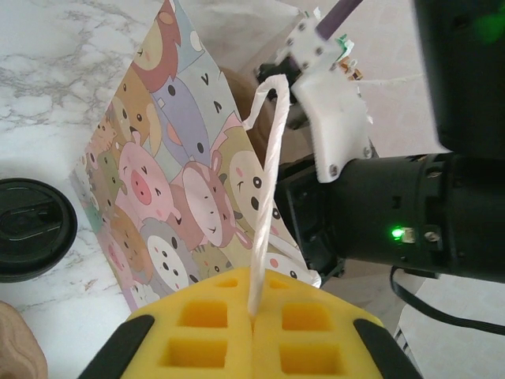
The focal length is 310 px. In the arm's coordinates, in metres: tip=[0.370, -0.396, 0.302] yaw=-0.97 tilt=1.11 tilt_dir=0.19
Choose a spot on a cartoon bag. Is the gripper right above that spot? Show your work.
Cartoon bag: at (167, 181)
Where the gripper would land: (70, 314)
Gap right in the image ≈ 0.004 m
Gap up in the image ≈ 0.075 m
Image right, in the arm's axes = (cos(yaw), sin(yaw)) = (cos(-0.97), sin(-0.97)) = (0.565, -0.825)
Image up, in the arm's axes = (-sin(yaw), cos(yaw)) = (0.825, 0.565)
Move = gap right × image right + gap up × image up = 0.004 × (0.565, -0.825) + 0.075 × (0.825, 0.565) = (0.064, 0.039) m
Goal = tip + move = (0.370, -0.396) + (0.064, 0.039) = (0.434, -0.357) m
Distance to move = √(0.064² + 0.039²) = 0.075 m
Lined up (within 0.02 m)? 0.075 ≥ 0.02, so no
